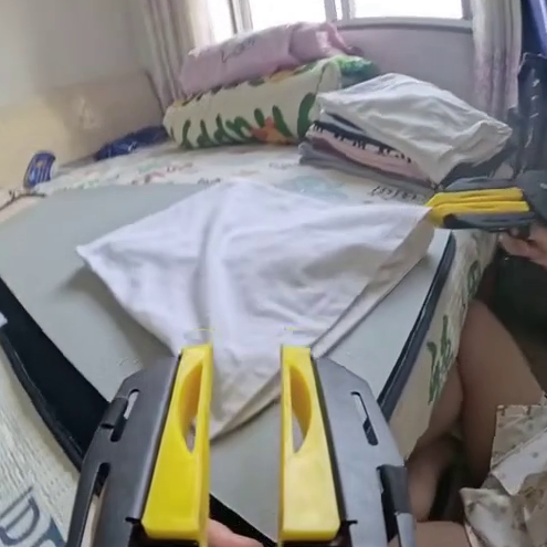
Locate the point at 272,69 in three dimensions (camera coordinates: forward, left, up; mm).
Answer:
(1444, -15, 1054)

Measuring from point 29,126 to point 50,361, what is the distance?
286.3 cm

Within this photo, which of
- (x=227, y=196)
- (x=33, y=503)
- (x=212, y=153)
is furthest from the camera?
(x=212, y=153)

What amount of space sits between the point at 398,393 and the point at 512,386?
570mm

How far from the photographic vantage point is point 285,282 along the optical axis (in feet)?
1.194

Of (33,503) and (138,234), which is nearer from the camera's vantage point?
(33,503)

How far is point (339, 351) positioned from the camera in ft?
0.973

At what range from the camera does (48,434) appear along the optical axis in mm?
241

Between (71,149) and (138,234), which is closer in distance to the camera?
(138,234)

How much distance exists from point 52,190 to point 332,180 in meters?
1.678

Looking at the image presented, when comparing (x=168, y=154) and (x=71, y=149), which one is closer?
(x=168, y=154)

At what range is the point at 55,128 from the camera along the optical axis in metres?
2.234

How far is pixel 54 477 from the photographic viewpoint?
0.199 m

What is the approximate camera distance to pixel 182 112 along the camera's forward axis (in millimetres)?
1806

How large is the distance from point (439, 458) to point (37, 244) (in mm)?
1266

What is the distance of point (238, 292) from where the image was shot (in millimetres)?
362

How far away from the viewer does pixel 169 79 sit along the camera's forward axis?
2.550 meters

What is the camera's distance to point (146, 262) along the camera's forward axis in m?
0.455

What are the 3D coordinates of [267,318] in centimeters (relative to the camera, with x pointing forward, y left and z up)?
(31.7, 0.6, -4.6)

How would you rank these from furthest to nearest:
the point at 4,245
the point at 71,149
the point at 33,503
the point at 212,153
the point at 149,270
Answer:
the point at 71,149 → the point at 212,153 → the point at 4,245 → the point at 149,270 → the point at 33,503

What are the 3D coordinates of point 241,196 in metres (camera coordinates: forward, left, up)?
(0.634, 0.063, 0.160)

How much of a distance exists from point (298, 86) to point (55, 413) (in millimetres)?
1478

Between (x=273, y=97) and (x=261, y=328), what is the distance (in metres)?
1.392
